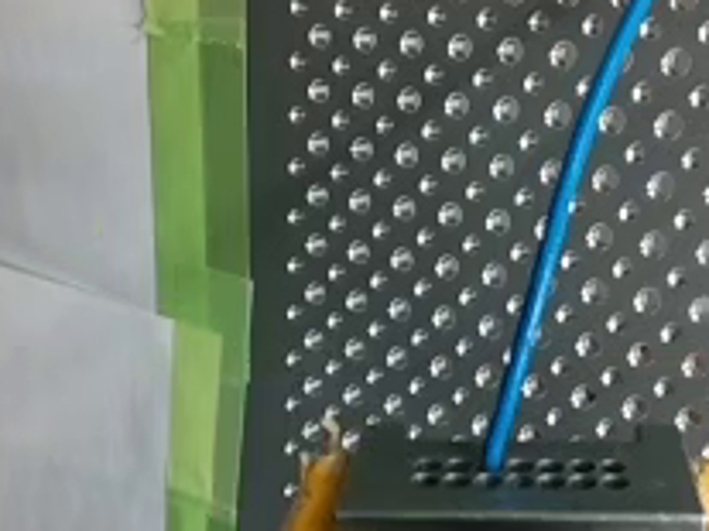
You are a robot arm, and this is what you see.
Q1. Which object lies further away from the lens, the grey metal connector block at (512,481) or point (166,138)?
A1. point (166,138)

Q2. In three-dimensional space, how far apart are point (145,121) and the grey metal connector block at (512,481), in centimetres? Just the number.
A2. 37.3

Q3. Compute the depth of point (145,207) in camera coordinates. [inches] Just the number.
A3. 18.6

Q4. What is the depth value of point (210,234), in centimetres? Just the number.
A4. 45.5

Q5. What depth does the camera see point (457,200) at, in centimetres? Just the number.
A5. 38.7

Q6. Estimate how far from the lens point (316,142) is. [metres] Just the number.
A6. 0.419

